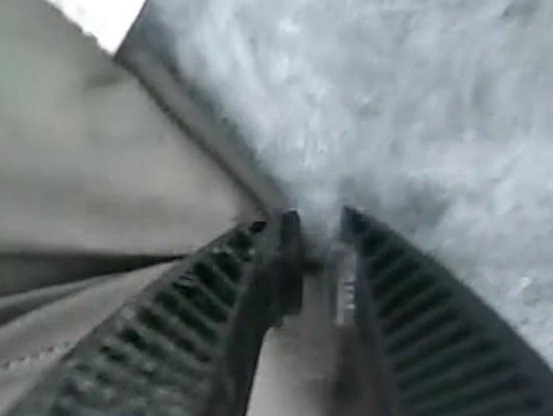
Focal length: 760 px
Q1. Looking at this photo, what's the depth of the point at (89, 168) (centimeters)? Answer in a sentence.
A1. The range from the camera to the point at (89, 168) is 13.4 cm.

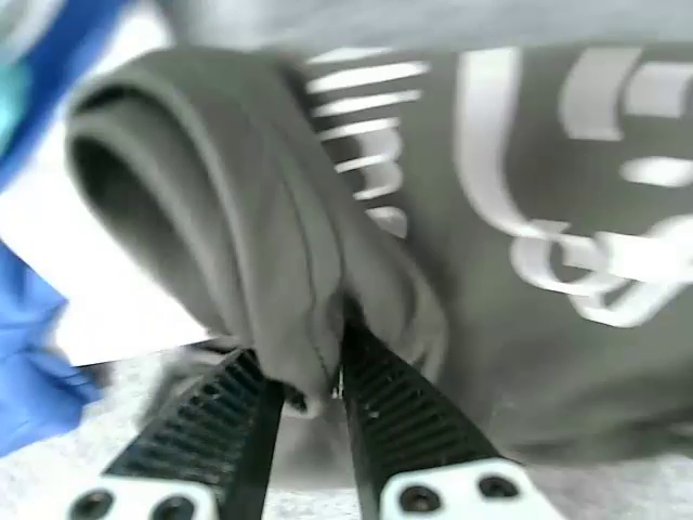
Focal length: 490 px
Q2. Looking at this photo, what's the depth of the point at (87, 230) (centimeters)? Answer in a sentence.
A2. The range from the camera to the point at (87, 230) is 13.7 cm.

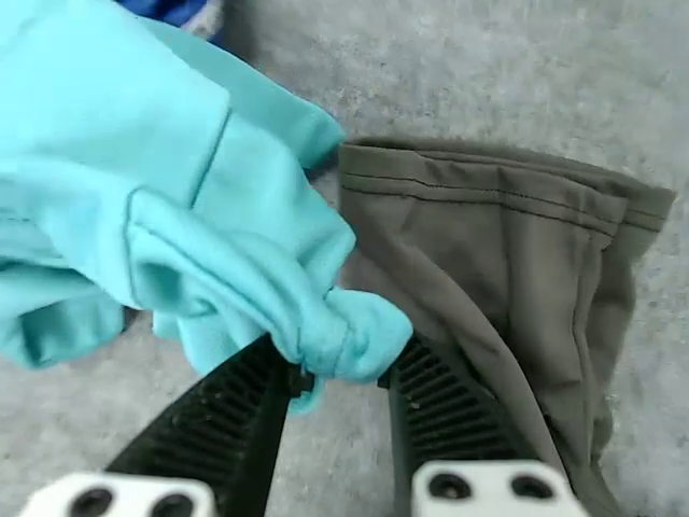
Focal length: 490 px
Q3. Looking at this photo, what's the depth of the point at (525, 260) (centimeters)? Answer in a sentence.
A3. The range from the camera to the point at (525, 260) is 22.0 cm.

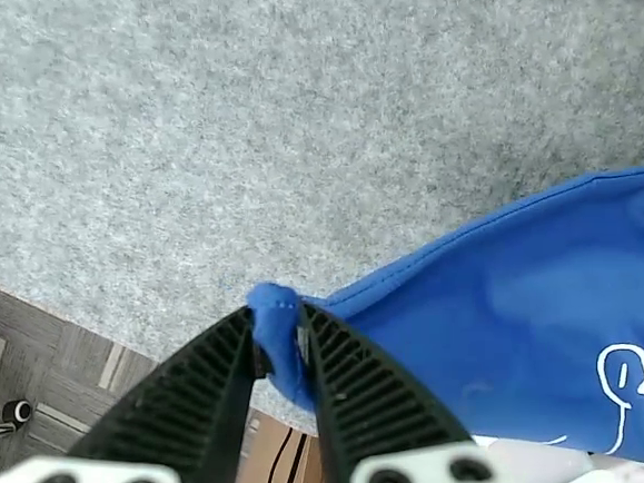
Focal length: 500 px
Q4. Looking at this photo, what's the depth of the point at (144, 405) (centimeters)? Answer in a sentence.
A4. The range from the camera to the point at (144, 405) is 9.0 cm.

